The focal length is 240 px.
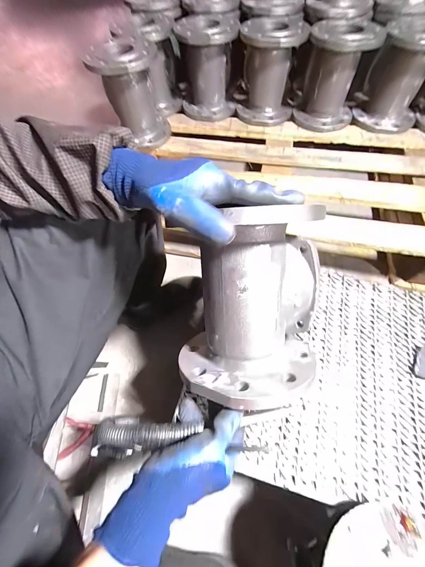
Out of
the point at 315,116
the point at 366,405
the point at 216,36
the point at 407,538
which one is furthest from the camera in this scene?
the point at 315,116

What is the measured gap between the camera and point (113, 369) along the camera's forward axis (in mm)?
615

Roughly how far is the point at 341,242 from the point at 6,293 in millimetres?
636

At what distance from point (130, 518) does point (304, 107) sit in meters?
1.043

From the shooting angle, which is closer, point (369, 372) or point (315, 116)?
point (369, 372)

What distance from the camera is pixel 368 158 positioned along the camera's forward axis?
69.8cm

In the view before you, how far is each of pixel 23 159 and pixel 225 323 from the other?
27.6 cm

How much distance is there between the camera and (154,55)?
0.632 metres

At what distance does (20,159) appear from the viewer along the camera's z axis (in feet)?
0.809

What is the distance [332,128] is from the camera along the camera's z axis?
2.500ft

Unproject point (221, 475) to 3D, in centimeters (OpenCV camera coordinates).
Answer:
(0.9, 19.7, 25.1)

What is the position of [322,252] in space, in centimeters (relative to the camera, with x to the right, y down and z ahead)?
(34.0, -9.6, 75.3)

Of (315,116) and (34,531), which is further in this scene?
(315,116)

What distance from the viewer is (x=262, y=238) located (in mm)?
272

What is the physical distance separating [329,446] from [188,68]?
1083 millimetres

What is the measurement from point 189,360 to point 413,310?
442mm

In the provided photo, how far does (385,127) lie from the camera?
75.0cm

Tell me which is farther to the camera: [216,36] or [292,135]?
[292,135]

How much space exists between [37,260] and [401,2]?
1026 mm

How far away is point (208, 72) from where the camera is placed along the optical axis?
766 millimetres

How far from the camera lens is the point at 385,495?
345mm

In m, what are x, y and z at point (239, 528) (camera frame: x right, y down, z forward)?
(0.060, 0.546, 0.544)

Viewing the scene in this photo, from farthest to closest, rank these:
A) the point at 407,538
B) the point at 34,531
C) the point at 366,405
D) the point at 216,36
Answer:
the point at 216,36, the point at 366,405, the point at 407,538, the point at 34,531
